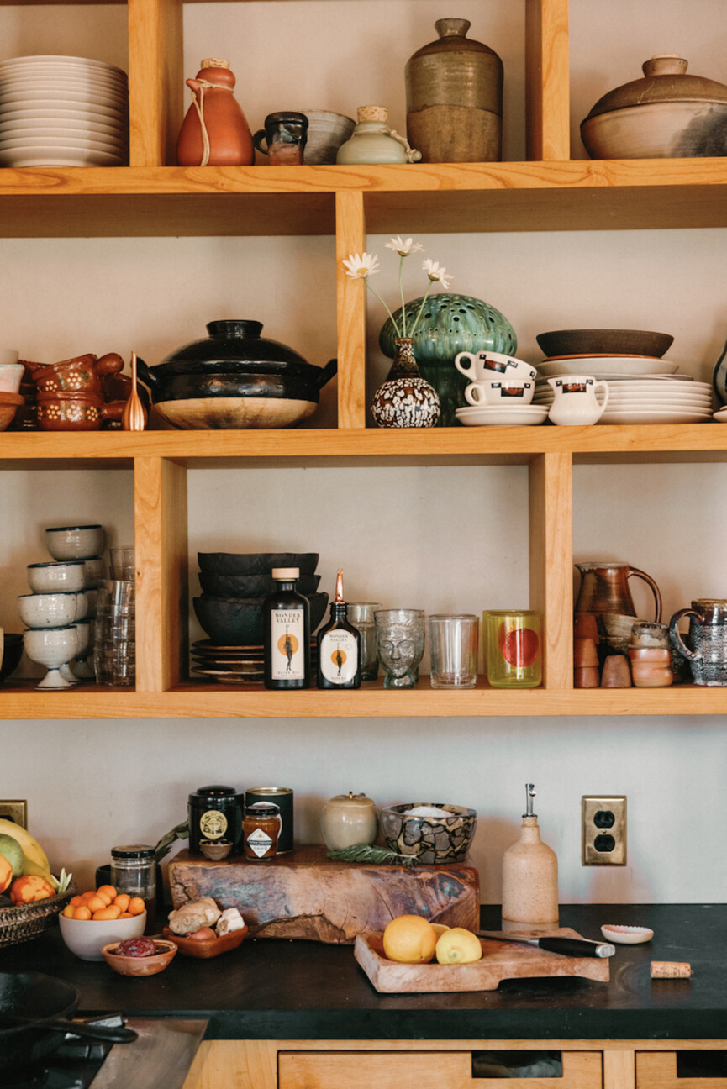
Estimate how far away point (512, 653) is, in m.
1.686
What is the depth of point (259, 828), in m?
1.712
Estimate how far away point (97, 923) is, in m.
1.611
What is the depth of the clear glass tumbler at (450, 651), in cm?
169.8
